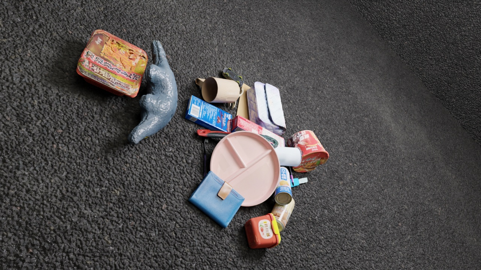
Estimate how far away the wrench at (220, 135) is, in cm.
110.2
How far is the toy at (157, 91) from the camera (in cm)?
97.8
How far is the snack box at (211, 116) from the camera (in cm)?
112.2
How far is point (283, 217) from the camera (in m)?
1.05
